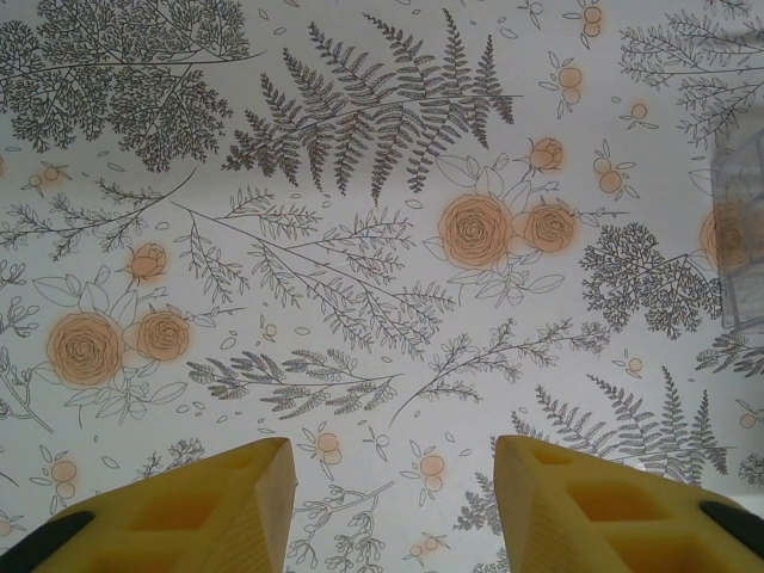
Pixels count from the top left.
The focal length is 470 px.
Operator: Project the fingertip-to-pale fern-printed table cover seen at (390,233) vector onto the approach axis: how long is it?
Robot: Looking down the gripper's axis, the fingertips are behind the pale fern-printed table cover by 6.6 inches.
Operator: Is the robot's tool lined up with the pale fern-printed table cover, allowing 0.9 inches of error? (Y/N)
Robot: Y
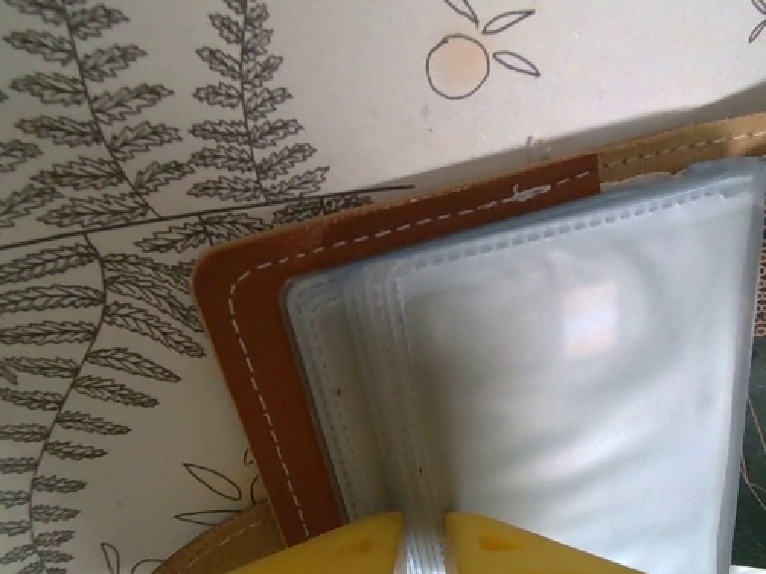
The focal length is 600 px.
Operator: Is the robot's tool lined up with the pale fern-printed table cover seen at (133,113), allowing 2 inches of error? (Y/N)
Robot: N
